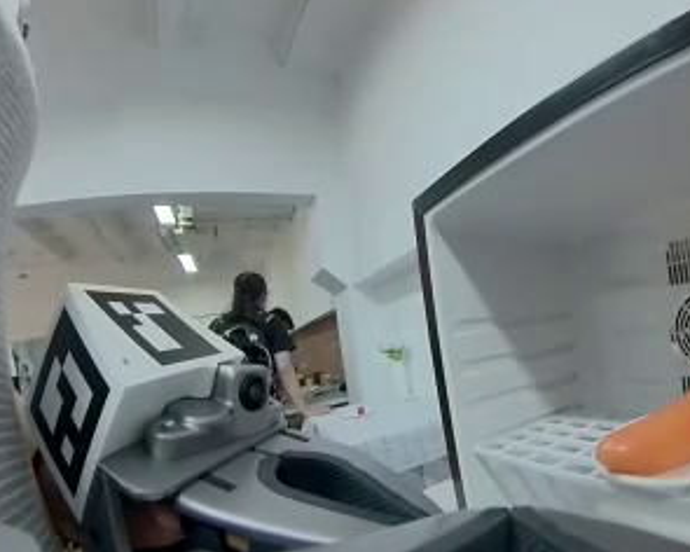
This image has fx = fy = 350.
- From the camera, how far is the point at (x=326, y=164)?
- 257.2 centimeters
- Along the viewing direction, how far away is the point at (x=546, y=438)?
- 26.7 centimeters
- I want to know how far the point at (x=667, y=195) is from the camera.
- 23.4 centimeters
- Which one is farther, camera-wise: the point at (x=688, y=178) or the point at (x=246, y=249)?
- The point at (x=246, y=249)
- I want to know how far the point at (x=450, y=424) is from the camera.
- 31.4 centimeters
